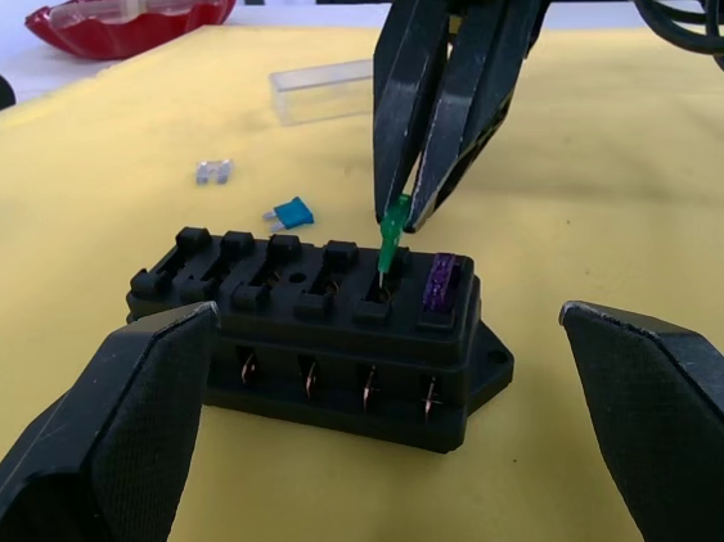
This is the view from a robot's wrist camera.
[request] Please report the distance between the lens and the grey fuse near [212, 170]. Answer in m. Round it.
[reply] approx. 0.26 m
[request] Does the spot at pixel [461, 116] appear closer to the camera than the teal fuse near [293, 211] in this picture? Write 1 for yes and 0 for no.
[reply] 1
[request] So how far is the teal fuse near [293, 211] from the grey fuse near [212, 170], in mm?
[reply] approx. 71 mm
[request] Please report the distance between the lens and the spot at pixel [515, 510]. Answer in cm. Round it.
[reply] approx. 11 cm
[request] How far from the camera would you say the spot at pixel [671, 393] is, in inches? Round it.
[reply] approx. 3 in
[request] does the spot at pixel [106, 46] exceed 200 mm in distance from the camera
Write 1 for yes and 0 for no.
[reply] 1
